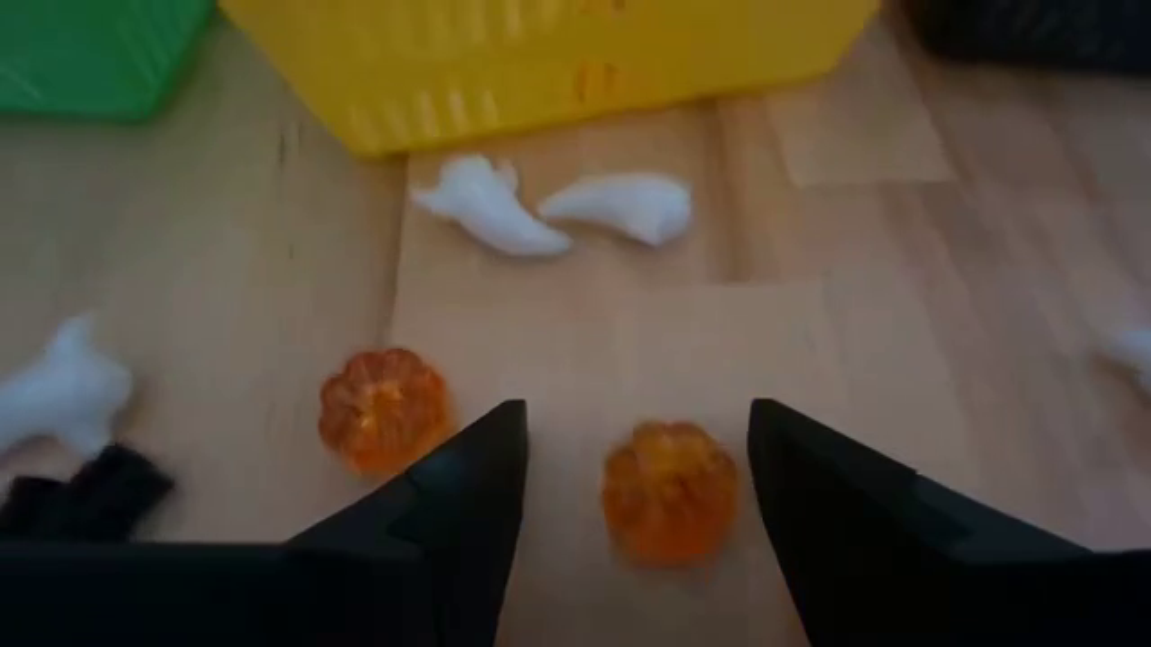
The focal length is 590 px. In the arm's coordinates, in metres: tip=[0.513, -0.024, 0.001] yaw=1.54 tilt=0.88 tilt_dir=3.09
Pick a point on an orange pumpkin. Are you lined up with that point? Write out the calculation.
Orange pumpkin: pixel (666, 489)
Where the gripper would land, going straight down: (635, 425)
Gap right in the image ≈ 0.004 m
Gap up in the image ≈ -0.014 m
Image right, in the arm's axes = (cos(yaw), sin(yaw)) = (cos(1.54), sin(1.54)) = (0.031, 1.000)
Image up, in the arm's axes = (-sin(yaw), cos(yaw)) = (-1.000, 0.031)
Move = gap right × image right + gap up × image up = 0.004 × (0.031, 1.000) + (-0.014) × (-1.000, 0.031) = (0.014, 0.004) m
New position = tip + move = (0.513, -0.024) + (0.014, 0.004) = (0.527, -0.020) m
Length of the move = √(0.014² + 0.004²) = 0.015 m
Lined up (within 0.02 m)? 0.015 < 0.02, so yes
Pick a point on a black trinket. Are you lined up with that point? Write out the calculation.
Black trinket: pixel (81, 495)
Where the gripper would land, going straight down: (635, 425)
Gap right in the image ≈ -0.094 m
Gap up in the image ≈ -0.015 m
Image right, in the arm's axes = (cos(yaw), sin(yaw)) = (cos(1.54), sin(1.54)) = (0.031, 1.000)
Image up, in the arm's axes = (-sin(yaw), cos(yaw)) = (-1.000, 0.031)
Move = gap right × image right + gap up × image up = -0.094 × (0.031, 1.000) + (-0.015) × (-1.000, 0.031) = (0.012, -0.094) m
New position = tip + move = (0.513, -0.024) + (0.012, -0.094) = (0.525, -0.118) m
Length of the move = √(0.012² + (-0.094)²) = 0.095 m
Lined up (within 0.02 m)? 0.095 ≥ 0.02, so no
